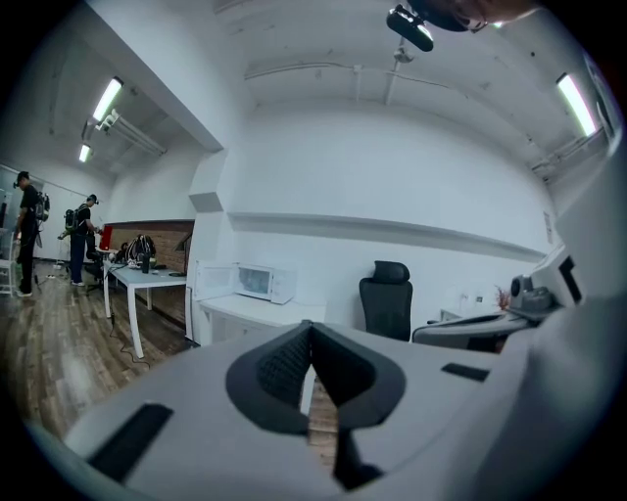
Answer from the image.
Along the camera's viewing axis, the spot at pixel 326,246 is 129 centimetres out.
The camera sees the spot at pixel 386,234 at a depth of 124 centimetres.
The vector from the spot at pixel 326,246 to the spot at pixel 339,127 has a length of 125 centimetres.
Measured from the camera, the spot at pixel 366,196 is 114 centimetres away.
